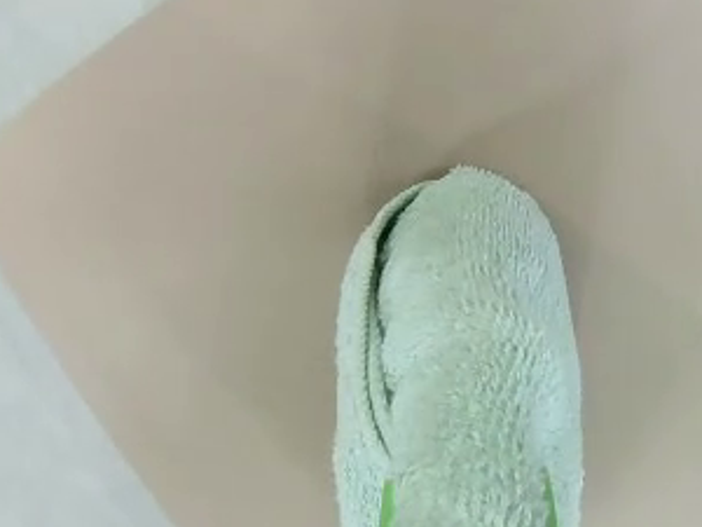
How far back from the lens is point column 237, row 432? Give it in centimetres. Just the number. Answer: 35.0
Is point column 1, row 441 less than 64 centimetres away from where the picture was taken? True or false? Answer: False.
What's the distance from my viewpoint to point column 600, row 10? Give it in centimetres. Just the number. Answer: 26.1
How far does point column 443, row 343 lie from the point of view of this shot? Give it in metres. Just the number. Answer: 0.157
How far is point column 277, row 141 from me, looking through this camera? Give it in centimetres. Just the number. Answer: 30.1
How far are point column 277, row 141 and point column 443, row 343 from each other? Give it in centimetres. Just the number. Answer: 16.2
